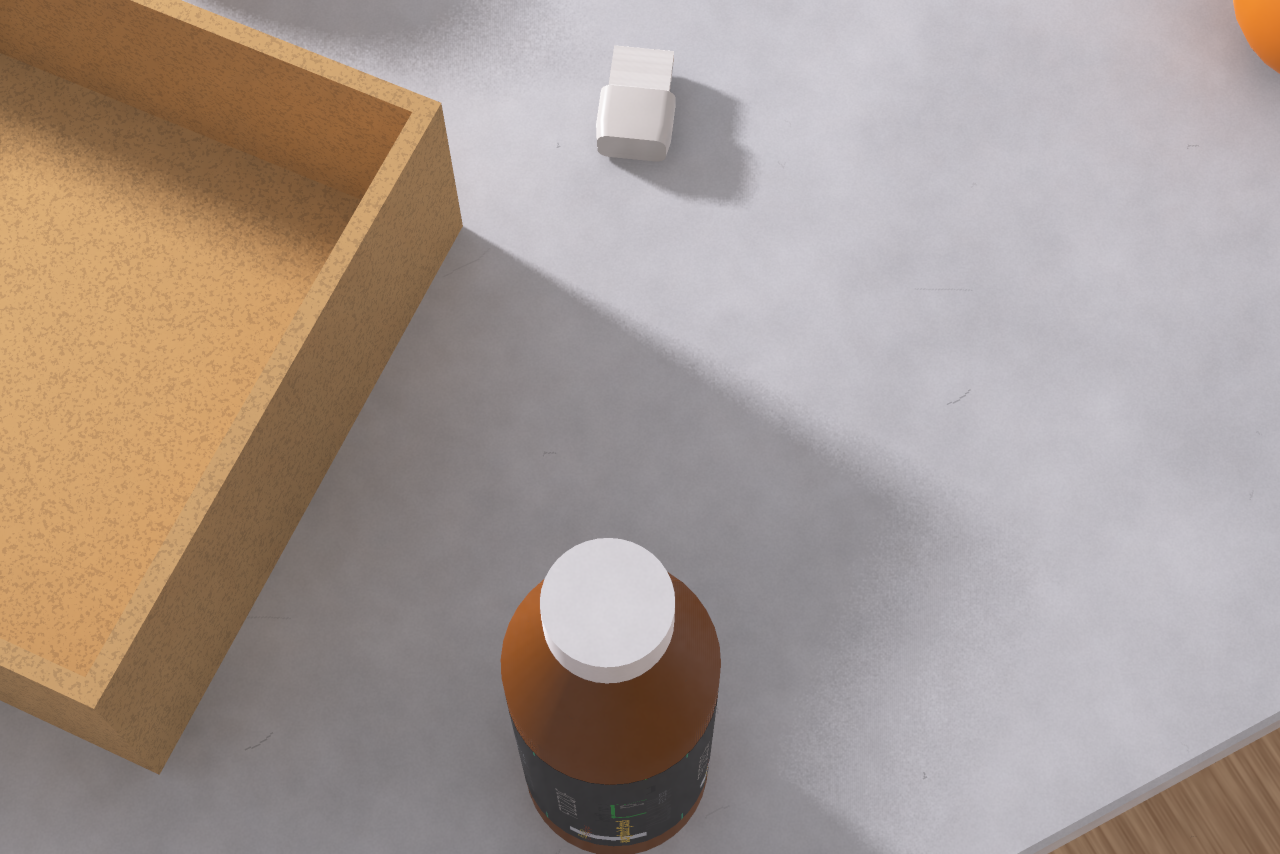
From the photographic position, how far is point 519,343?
63.5cm

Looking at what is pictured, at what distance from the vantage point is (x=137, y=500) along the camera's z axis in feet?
2.004

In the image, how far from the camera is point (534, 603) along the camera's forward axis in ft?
1.557

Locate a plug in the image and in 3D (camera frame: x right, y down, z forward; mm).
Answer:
[637,105], at (-1, -106, 652)

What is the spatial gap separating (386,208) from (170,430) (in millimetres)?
108

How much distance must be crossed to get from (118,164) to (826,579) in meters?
0.271

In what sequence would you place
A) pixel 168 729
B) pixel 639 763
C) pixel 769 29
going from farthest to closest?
pixel 769 29 → pixel 168 729 → pixel 639 763

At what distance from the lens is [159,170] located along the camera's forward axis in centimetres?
65.6

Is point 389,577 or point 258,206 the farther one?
point 258,206

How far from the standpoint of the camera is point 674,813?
54.3 centimetres

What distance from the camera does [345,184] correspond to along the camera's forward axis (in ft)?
2.121

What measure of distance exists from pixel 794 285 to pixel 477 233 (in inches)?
4.14

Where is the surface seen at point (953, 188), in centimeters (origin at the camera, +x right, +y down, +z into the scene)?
(10.4, -7.9, 65.6)

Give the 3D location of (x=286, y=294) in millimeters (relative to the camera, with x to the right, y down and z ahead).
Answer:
(-114, -43, 638)

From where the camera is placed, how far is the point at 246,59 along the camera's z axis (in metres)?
0.598

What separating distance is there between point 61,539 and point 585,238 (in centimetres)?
19.1

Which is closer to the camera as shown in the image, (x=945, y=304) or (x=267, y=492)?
(x=267, y=492)

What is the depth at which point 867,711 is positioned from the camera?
1.927ft
